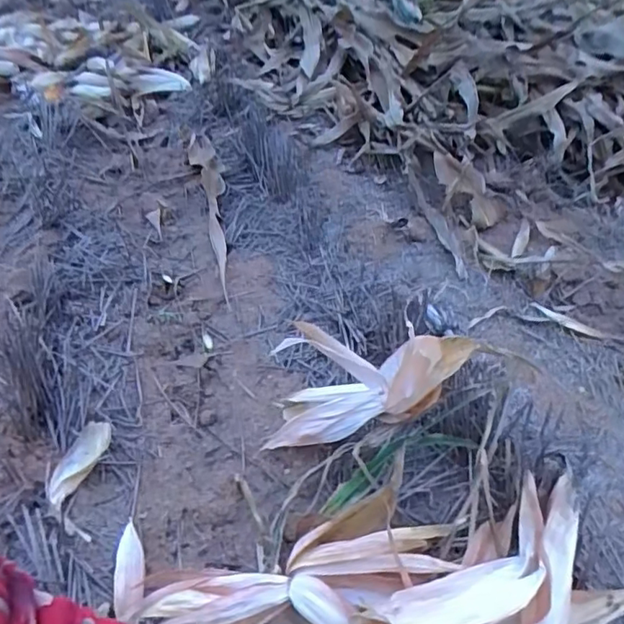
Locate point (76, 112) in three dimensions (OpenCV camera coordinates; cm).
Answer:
(-79.4, -67.5, 189.9)

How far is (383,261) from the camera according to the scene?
47.67 inches

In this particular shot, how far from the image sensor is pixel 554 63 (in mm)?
1649

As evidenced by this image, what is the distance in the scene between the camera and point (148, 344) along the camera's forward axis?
3.804ft

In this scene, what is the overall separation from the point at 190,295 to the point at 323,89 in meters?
0.906

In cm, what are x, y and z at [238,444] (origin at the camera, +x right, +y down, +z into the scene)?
(-12.7, 23.0, 97.7)

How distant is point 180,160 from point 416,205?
811 mm

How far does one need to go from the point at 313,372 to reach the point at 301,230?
44.8 centimetres

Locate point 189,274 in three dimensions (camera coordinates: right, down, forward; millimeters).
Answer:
(-296, -90, 1364)

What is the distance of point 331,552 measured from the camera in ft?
2.439

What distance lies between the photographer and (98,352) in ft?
3.683

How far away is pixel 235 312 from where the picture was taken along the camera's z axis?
4.090 ft

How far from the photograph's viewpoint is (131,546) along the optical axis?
0.837 meters

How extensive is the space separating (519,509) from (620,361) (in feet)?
1.511

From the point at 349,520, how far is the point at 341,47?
1.809 m

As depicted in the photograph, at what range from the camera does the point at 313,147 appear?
1646 millimetres

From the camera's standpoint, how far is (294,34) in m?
2.210

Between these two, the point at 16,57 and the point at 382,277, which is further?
the point at 16,57

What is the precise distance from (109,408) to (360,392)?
0.479 meters

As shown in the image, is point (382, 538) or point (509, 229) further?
point (509, 229)

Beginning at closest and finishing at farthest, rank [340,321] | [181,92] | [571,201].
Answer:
[340,321] → [571,201] → [181,92]

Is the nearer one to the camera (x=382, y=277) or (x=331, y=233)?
(x=382, y=277)

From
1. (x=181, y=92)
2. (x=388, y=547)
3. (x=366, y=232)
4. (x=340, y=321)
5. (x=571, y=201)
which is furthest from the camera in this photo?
(x=181, y=92)
